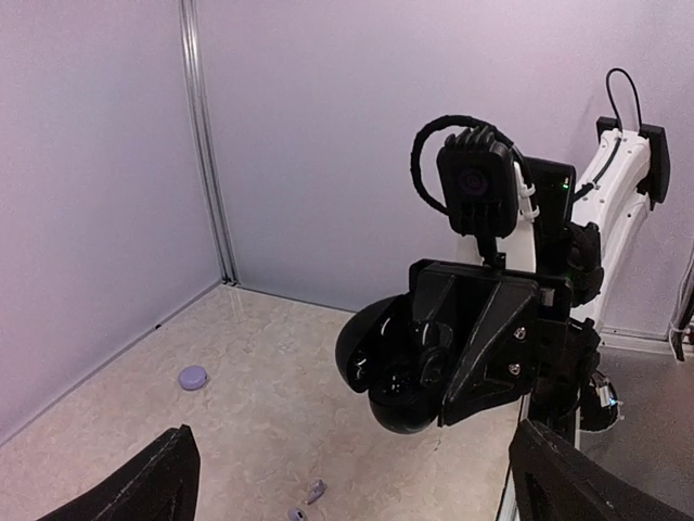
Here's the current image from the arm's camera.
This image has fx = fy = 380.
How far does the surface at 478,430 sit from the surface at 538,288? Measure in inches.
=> roughly 14.1 inches
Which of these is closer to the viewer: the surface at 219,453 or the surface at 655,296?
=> the surface at 219,453
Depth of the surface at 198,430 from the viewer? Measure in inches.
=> roughly 19.3 inches
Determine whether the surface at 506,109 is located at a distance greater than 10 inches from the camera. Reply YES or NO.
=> YES
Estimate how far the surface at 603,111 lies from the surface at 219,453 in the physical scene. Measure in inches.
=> roughly 29.3 inches
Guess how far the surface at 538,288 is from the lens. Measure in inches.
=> roughly 7.1 inches
